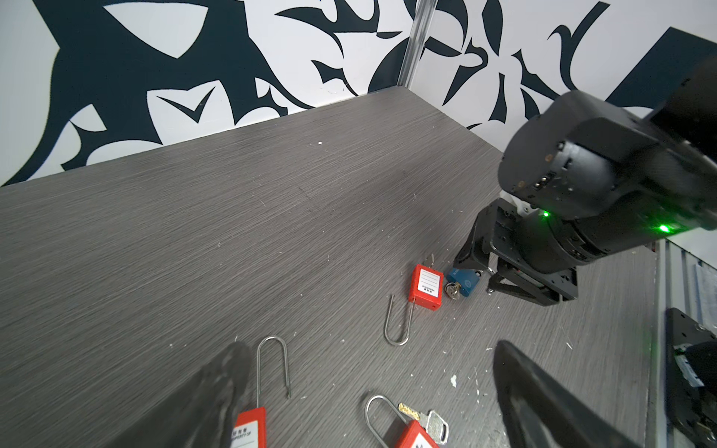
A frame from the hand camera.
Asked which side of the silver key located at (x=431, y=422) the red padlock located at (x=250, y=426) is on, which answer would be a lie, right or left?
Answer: right
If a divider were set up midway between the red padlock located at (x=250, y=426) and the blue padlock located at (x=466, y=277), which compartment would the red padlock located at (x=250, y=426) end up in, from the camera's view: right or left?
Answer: left
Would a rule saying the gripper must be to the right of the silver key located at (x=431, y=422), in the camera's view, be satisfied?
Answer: no
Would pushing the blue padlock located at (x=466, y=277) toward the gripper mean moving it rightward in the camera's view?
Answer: no
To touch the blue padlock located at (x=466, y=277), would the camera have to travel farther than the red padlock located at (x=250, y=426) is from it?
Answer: yes
